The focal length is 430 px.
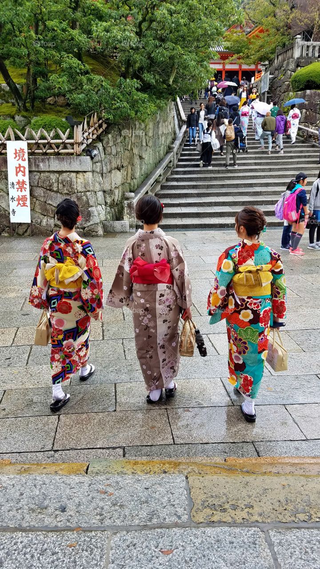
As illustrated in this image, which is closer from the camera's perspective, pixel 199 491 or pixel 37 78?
pixel 199 491

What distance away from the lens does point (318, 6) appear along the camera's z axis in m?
21.8

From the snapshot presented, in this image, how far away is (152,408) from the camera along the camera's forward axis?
366cm

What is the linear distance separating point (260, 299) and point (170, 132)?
48.7 ft

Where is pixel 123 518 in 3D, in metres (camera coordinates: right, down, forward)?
(-0.17, 1.12, 2.07)

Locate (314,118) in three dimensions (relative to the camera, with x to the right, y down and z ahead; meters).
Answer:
(6.80, -7.33, 18.94)

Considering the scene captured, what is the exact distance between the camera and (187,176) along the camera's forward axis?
1422cm

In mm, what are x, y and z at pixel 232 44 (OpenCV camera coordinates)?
(4734, -15716, 28188)

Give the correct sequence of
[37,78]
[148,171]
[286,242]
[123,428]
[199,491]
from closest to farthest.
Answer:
[199,491] < [123,428] < [286,242] < [37,78] < [148,171]

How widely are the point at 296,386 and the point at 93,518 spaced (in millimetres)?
2506

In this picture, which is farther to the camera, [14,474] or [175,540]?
[14,474]

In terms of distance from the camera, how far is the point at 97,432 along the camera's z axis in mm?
3312

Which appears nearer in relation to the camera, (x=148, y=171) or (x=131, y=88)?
(x=131, y=88)

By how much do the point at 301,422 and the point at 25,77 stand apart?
39.0 feet

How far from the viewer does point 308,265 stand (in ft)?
25.8

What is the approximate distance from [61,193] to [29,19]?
12.2 feet

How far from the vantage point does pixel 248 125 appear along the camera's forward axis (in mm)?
21328

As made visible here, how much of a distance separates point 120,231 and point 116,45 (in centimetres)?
410

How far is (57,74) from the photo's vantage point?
10148mm

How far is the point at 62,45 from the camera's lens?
992cm

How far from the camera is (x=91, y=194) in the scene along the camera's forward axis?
9.65m

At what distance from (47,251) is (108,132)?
765 cm

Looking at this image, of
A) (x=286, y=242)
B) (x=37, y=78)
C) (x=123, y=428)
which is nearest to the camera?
(x=123, y=428)
